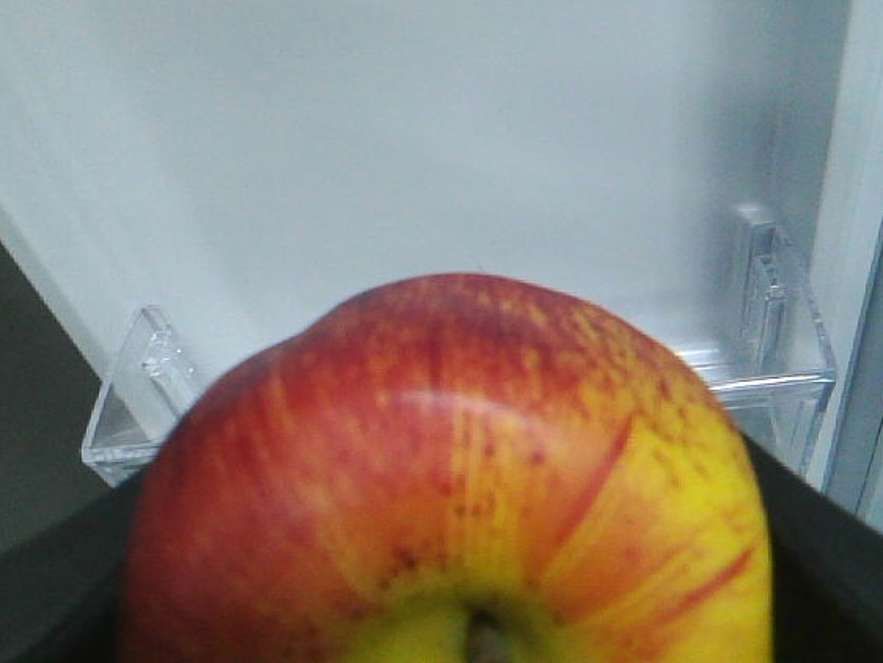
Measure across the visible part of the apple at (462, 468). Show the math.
Actual size: about 6.3 cm
Edge pixels: (148, 468), (751, 468)
Size in the image = 751 - 148 = 603 px
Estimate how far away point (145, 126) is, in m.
0.33
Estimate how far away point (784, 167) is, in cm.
28.4
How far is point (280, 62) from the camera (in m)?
0.31
